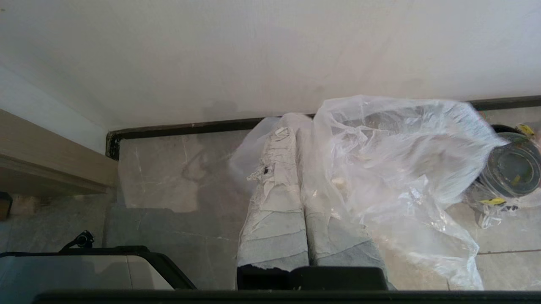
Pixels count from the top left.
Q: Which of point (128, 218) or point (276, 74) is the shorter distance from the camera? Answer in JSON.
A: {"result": "point (276, 74)"}
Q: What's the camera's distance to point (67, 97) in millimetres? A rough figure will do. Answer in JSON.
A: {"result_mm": 549}
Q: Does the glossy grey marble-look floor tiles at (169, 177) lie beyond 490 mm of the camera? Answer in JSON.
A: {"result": true}
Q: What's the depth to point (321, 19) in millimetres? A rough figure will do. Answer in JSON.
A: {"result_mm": 396}
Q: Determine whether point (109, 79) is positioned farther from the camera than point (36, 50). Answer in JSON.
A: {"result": true}
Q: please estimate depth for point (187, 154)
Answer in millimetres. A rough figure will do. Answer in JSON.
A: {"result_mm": 722}
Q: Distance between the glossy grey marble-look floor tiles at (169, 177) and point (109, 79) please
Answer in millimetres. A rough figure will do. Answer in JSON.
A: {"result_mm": 287}
